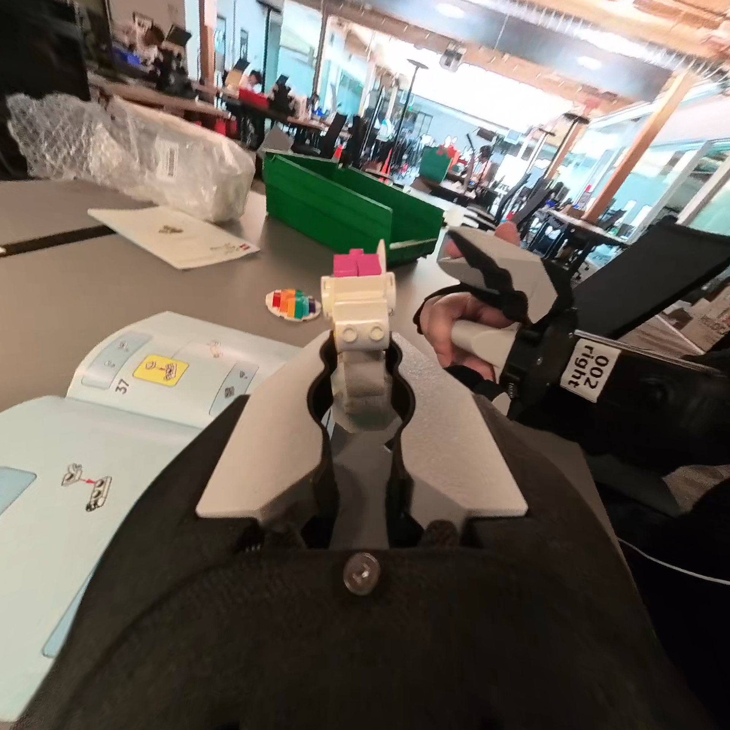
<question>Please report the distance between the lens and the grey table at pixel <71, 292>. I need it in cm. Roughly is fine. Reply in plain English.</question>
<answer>The grey table at pixel <71, 292> has a depth from the camera of 27 centimetres.</answer>
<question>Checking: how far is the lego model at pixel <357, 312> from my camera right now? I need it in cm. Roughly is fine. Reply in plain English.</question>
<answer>Relative to the camera, the lego model at pixel <357, 312> sits at a depth of 9 centimetres.</answer>
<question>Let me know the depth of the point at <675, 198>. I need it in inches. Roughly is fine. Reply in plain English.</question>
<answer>Measured from the camera, the point at <675, 198> is 180 inches away.</answer>
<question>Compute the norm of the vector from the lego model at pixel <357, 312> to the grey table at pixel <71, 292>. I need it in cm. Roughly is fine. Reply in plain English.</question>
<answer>Going straight from the lego model at pixel <357, 312> to the grey table at pixel <71, 292> covers 32 centimetres.</answer>
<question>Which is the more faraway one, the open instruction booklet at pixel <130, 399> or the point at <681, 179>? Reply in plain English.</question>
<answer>Ranking the open instruction booklet at pixel <130, 399> and the point at <681, 179> by depth, the farther comes out as the point at <681, 179>.</answer>
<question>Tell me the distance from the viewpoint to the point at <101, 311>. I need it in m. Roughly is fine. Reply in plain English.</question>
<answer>The camera is separated from the point at <101, 311> by 0.27 metres.</answer>
